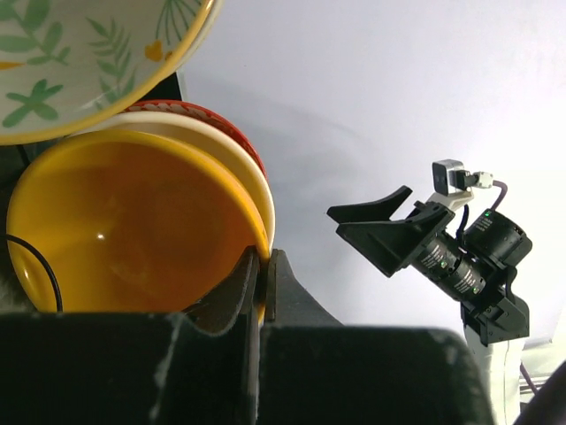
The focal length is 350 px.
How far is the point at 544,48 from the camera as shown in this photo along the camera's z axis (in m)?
0.632

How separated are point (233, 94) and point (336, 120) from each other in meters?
0.197

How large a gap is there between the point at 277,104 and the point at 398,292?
0.499m

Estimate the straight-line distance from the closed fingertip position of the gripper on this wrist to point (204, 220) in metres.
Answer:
0.045

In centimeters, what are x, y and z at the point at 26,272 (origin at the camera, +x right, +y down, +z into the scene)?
(-11.0, 2.5, 14.7)

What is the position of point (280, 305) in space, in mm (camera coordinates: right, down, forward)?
(0, 22, 86)

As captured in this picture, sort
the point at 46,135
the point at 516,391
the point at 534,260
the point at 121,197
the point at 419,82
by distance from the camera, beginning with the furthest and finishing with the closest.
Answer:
the point at 534,260, the point at 419,82, the point at 516,391, the point at 121,197, the point at 46,135

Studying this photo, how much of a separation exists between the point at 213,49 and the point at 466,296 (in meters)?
0.550

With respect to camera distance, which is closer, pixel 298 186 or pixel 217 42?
pixel 217 42

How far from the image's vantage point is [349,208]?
0.487m

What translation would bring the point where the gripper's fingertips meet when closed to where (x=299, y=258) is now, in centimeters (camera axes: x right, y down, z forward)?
(4.4, 7.7, 59.7)

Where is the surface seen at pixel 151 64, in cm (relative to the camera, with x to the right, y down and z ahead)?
(-3.4, -3.9, 8.9)

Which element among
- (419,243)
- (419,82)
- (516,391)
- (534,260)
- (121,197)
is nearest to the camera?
(121,197)

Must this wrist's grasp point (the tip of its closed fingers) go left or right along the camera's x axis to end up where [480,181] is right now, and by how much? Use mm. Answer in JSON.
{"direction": "right", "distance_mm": 243}

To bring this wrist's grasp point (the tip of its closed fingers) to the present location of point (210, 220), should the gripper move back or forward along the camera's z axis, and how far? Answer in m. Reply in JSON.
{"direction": "forward", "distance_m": 0.026}

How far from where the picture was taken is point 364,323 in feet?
2.685

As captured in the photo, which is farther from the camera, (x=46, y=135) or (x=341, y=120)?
(x=341, y=120)

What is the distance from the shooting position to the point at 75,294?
0.162 metres

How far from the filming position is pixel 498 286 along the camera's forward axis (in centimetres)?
43.8

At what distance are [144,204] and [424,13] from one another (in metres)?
0.634

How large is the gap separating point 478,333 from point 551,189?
1.504 ft

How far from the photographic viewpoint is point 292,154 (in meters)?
0.668

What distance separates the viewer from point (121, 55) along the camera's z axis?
3.75 inches

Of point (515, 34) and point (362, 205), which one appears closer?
point (362, 205)

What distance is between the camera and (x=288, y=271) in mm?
115

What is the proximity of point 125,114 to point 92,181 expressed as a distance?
0.034m

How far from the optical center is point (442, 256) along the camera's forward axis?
42.7cm
